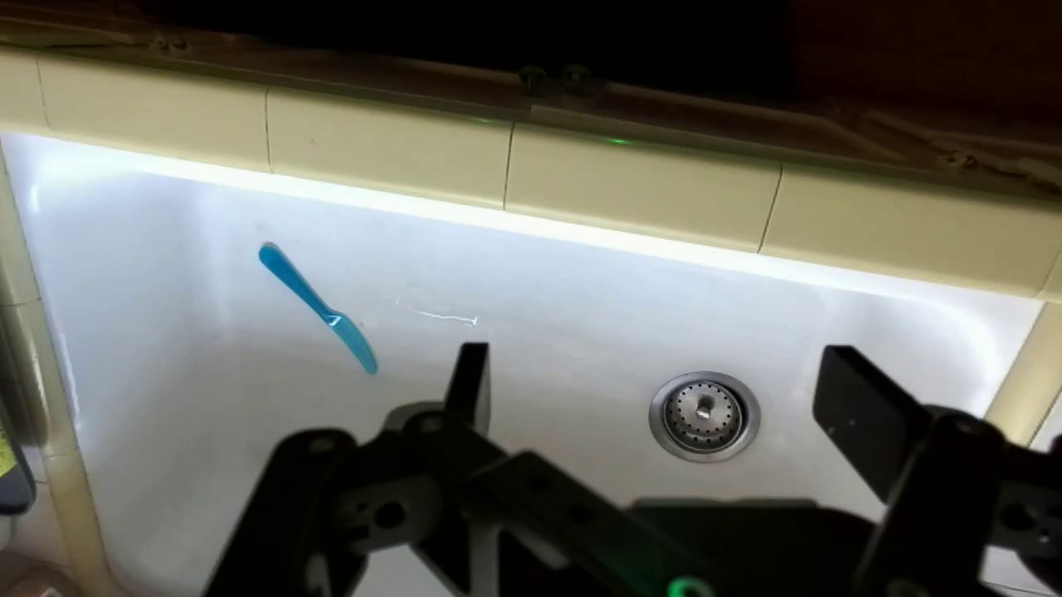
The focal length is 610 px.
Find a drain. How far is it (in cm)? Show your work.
Pixel: (702, 407)
Edges: (649, 416), (759, 416)
Size in the image = 759 - 649 = 110 px
Physical size ≈ 11.1 cm
Distance = focal length * physical size / size in the image = 610 * 11.1 / 110 = 61.6 cm
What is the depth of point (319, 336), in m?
0.657
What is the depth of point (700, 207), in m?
0.351
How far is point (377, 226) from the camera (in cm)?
59.3
